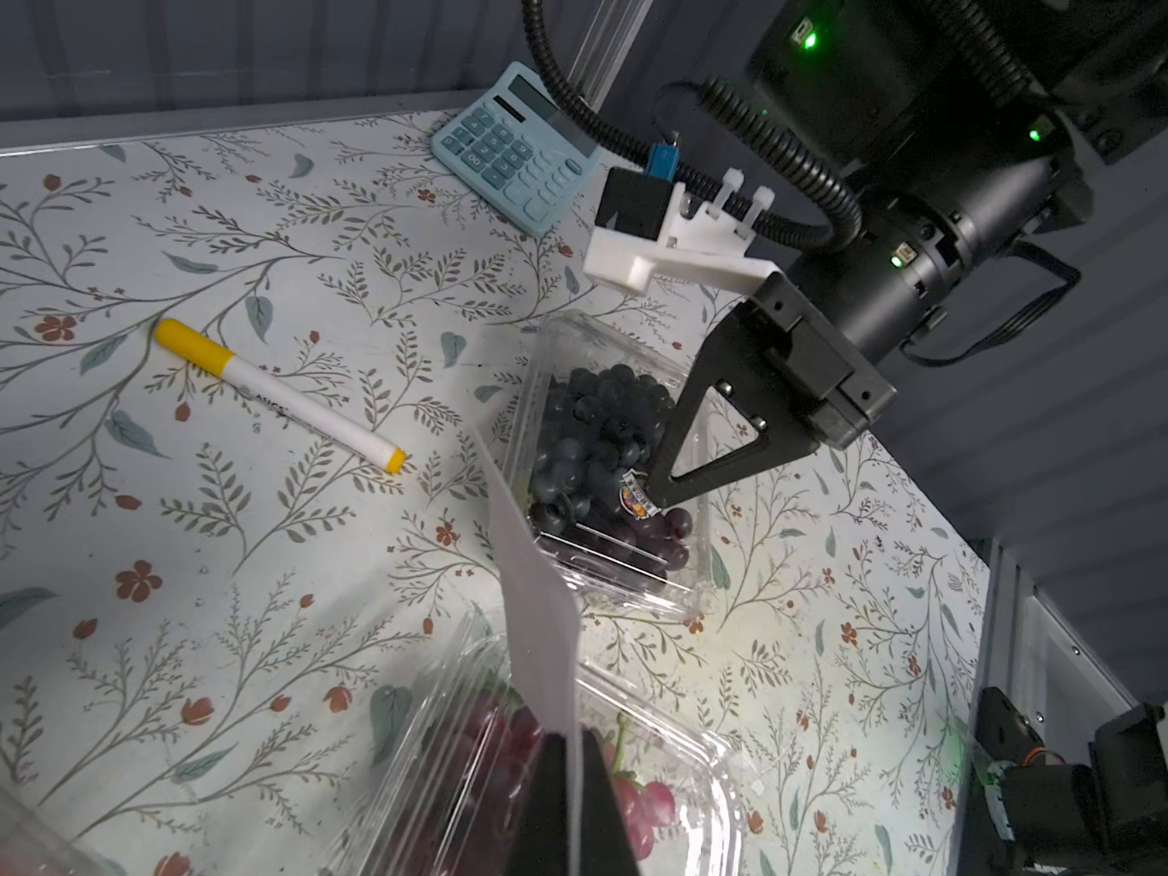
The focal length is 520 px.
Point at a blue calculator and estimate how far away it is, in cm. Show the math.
Pixel: (519, 150)
Edges: (474, 102), (572, 200)
Apparent size = sqrt((572 - 474)^2 + (200 - 102)^2) = 139 px
True size ≈ 12.0 cm
Depth = focal length * true size / apparent size = 520 * 12.0 / 139 = 44.9 cm
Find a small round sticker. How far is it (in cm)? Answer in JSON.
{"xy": [635, 495], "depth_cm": 27.5}
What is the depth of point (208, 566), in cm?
24.6
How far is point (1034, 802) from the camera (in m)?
0.39
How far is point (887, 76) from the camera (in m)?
0.19
